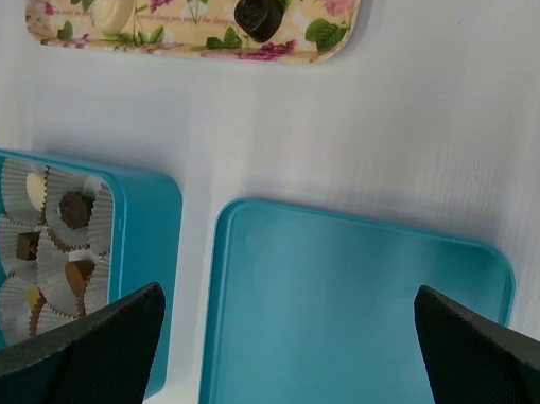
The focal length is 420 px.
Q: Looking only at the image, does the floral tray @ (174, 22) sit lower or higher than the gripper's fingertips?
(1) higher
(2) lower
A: 1
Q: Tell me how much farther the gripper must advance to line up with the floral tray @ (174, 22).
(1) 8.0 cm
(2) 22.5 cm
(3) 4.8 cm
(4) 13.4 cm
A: 2
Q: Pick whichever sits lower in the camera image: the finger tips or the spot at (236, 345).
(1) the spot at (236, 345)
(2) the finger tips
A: 1
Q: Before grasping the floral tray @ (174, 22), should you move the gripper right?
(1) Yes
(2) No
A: 2
